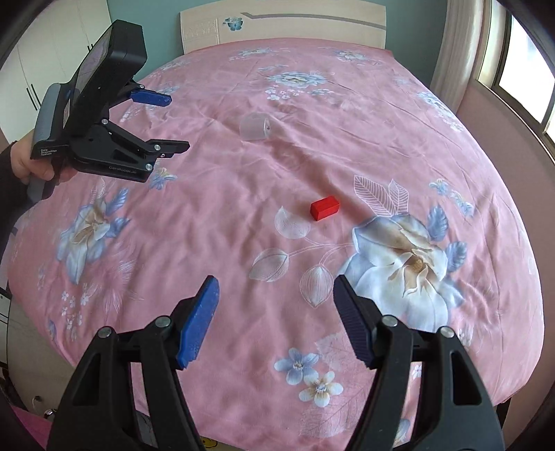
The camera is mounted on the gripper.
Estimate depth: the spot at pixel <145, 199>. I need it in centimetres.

35.1cm

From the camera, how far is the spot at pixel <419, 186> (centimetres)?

32.7cm

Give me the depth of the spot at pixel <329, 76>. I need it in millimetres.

665mm

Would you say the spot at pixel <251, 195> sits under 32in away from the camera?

yes

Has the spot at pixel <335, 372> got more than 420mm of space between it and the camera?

no

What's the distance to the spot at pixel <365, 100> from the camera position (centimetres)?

53.1cm

